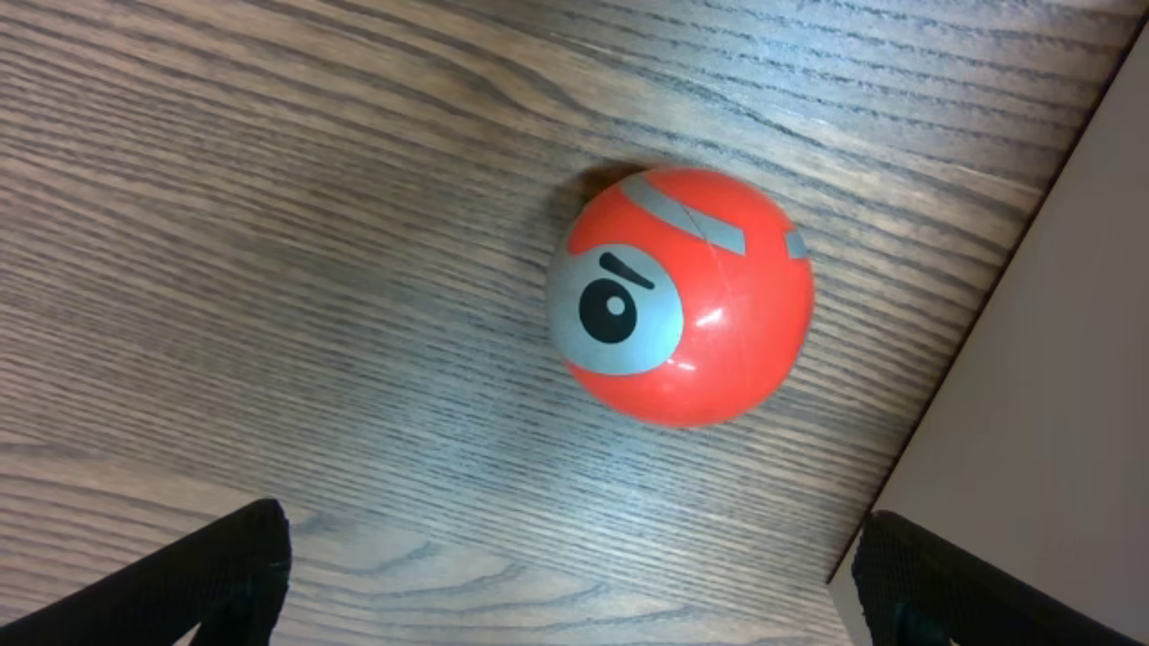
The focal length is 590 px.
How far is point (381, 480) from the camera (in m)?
0.191
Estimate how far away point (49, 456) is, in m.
0.192
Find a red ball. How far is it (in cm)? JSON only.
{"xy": [679, 280], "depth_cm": 10.7}
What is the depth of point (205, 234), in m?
0.163
